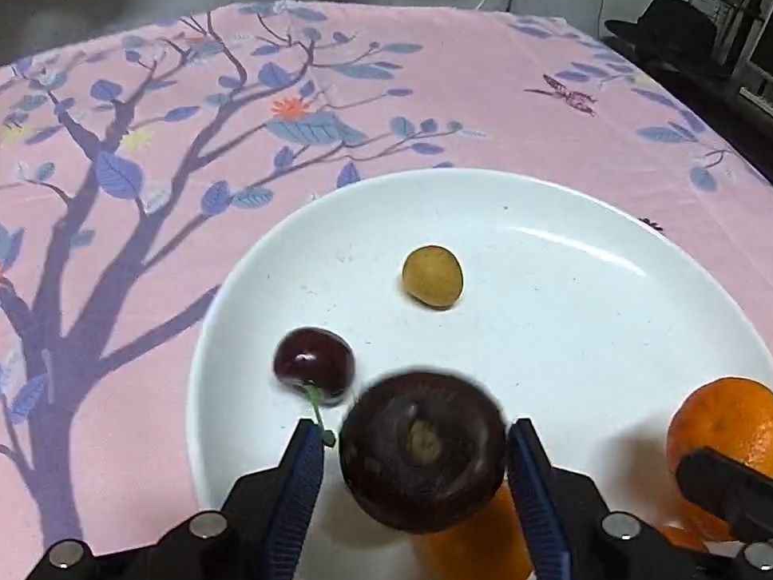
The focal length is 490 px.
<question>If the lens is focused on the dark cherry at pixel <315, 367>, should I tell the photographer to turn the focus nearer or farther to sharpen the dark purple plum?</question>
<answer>Nearer</answer>
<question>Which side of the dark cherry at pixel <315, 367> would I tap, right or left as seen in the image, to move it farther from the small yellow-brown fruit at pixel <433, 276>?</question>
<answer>Right</answer>
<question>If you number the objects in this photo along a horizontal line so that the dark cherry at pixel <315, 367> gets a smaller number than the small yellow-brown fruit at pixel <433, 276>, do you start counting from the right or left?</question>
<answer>Left</answer>
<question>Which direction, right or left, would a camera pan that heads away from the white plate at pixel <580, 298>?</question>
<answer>Left</answer>
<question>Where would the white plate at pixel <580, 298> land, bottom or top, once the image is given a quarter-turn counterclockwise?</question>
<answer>Top</answer>
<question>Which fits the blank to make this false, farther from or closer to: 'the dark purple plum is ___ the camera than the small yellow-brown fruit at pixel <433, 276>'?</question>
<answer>Farther from</answer>
